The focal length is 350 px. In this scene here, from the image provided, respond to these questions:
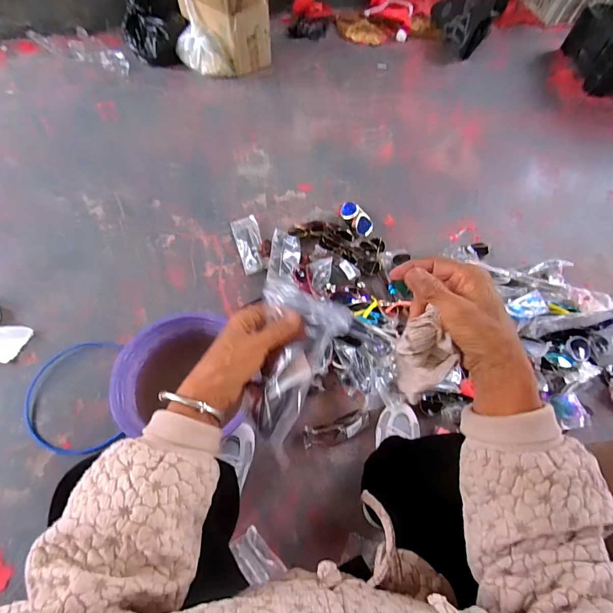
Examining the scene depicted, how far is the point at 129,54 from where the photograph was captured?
4.656 ft

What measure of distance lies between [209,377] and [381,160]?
112.1 centimetres

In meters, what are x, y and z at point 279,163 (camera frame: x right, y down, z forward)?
(-0.091, -0.486, 1.198)

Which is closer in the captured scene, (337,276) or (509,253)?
(337,276)

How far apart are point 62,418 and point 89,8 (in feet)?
5.399

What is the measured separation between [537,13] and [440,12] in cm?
62.8

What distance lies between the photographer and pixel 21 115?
1246 millimetres

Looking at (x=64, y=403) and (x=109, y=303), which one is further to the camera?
(x=109, y=303)

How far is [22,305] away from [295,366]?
2.902 feet

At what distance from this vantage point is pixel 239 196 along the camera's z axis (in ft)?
3.627

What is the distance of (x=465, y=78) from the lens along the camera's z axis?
1.541 metres

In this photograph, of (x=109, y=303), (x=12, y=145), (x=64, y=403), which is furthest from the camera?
(x=12, y=145)

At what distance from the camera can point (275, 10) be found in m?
1.771

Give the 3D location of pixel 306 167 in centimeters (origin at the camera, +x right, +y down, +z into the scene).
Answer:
(0.1, -46.8, 119.1)

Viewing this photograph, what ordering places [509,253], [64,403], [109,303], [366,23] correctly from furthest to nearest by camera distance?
[366,23] → [509,253] → [109,303] → [64,403]

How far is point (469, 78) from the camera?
154.1 centimetres

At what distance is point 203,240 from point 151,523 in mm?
850

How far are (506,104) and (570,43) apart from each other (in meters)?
0.491

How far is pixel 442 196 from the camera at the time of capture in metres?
1.148

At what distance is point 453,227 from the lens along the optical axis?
1.085 metres

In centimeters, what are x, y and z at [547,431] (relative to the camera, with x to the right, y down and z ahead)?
(19.6, 10.2, 28.8)

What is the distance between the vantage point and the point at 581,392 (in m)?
0.893

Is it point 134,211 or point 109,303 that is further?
point 134,211
